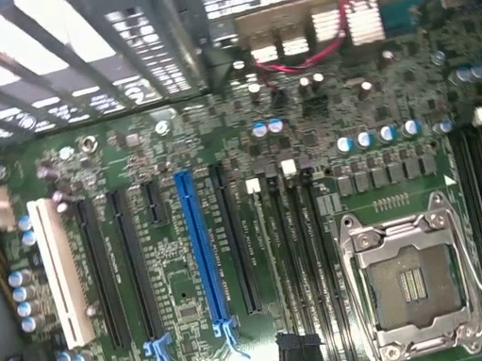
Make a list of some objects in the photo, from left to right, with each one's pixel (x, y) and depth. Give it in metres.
cylindrical capacitor: [18, 278], 0.213 m
cylindrical capacitor: [20, 294], 0.213 m
cylindrical capacitor: [24, 309], 0.213 m
cylindrical capacitor: [28, 324], 0.213 m
white plastic connector: [69, 297], 0.208 m
black memory slot: [100, 268], 0.216 m
black memory slot: [124, 227], 0.214 m
black expansion slot: [150, 191], 0.212 m
black expansion slot: [227, 208], 0.214 m
white plastic connector: [253, 186], 0.202 m
black memory slot: [283, 232], 0.220 m
cylindrical capacitor: [365, 88], 0.210 m

